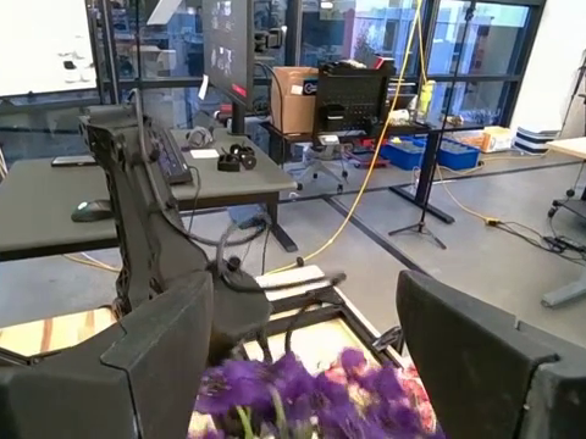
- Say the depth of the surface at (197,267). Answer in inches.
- approx. 17.2 inches
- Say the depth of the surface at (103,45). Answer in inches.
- approx. 116.7 inches
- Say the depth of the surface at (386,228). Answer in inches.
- approx. 123.3 inches
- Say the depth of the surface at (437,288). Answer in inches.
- approx. 3.6 inches
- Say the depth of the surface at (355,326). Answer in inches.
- approx. 30.2 inches
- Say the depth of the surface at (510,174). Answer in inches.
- approx. 176.3 inches
